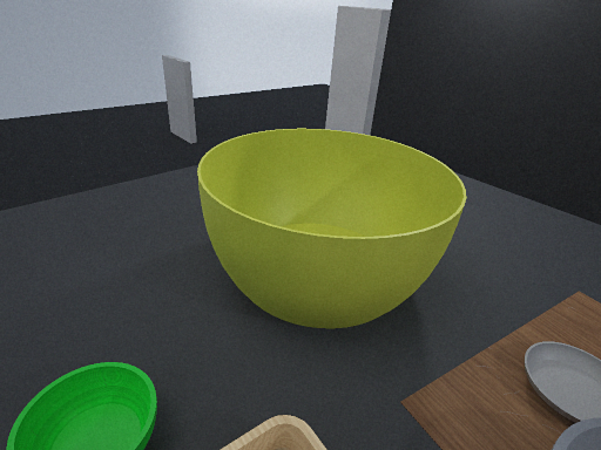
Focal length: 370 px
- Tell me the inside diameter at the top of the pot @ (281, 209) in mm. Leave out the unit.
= 206
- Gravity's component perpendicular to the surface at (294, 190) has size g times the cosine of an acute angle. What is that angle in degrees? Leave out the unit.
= 71
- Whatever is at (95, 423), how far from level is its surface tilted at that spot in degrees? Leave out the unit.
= 0
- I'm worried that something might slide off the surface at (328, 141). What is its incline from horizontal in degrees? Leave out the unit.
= 89
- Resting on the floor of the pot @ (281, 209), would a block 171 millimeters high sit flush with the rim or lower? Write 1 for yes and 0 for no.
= 0
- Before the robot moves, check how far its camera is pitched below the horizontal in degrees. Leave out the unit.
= 31
